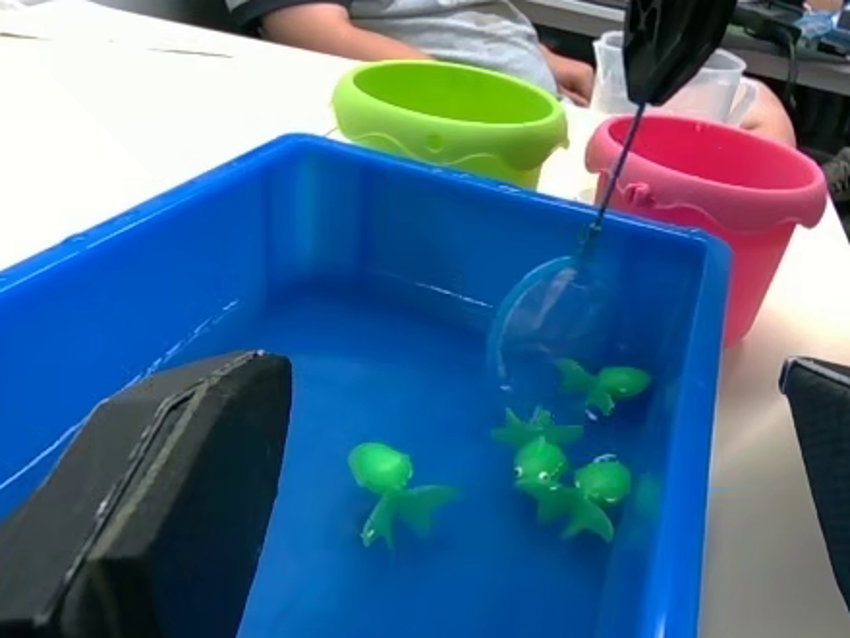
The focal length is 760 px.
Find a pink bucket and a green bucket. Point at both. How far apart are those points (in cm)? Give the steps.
Pink bucket: pixel (769, 198), depth ≈ 31.8 cm
Green bucket: pixel (449, 130), depth ≈ 33.9 cm
Offset across the image ≈ 14.0 cm
Depth offset = 33.9 − 31.8 = 2.1 cm
Total distance = √(offset across the image² + depth offset²) = √(14.0² + 2.1²) = 14.2 cm
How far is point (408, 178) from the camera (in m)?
0.329
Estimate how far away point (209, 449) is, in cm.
6.8
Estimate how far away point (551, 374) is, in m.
0.320
